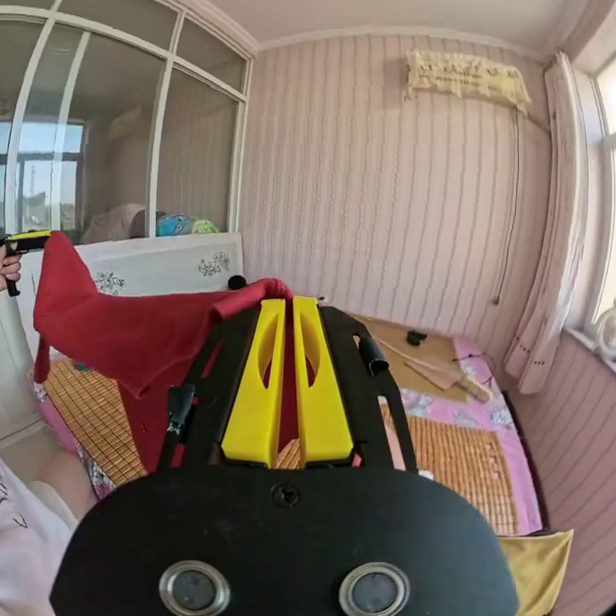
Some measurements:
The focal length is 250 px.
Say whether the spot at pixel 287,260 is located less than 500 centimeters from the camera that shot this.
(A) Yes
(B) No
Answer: A
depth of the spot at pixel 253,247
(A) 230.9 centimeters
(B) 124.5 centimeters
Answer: A
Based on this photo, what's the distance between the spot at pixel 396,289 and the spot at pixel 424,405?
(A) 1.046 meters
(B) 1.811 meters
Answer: A
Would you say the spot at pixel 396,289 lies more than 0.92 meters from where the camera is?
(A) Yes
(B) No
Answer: A
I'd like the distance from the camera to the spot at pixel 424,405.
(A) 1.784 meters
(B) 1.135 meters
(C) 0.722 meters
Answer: B
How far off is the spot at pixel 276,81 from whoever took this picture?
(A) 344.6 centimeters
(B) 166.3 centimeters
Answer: B
